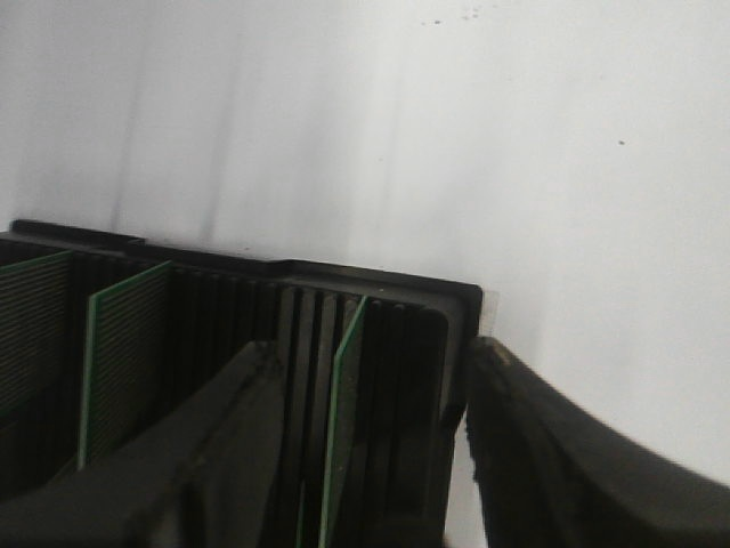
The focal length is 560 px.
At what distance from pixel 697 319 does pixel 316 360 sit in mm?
146

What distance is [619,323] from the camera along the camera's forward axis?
0.722 ft

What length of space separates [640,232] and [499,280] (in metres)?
0.057

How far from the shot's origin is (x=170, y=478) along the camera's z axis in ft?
0.228

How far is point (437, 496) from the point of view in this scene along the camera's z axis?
218 millimetres

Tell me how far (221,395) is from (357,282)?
14.9 centimetres

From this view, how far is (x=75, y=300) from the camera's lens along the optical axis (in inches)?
10.42

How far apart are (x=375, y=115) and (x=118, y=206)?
15.0cm

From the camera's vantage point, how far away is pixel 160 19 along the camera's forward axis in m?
0.301

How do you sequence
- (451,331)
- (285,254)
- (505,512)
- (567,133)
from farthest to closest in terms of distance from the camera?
(285,254), (567,133), (451,331), (505,512)

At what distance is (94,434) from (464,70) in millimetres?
201

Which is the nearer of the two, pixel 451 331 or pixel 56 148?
pixel 451 331

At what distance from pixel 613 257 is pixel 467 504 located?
0.390ft

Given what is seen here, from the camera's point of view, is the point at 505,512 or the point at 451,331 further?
the point at 451,331

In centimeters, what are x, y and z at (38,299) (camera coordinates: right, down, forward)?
(-14.2, 2.2, 24.5)

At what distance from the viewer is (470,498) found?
0.779 feet

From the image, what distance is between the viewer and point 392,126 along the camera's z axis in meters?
0.255

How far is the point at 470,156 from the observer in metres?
0.242

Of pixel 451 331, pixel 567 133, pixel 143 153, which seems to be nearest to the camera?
pixel 451 331

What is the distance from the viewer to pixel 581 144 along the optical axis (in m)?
0.228

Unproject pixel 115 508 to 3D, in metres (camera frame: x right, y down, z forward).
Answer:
(-0.028, 0.029, 0.062)

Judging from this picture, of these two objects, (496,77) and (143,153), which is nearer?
(496,77)

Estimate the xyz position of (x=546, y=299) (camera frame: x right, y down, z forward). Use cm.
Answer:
(7.4, 2.1, 22.9)
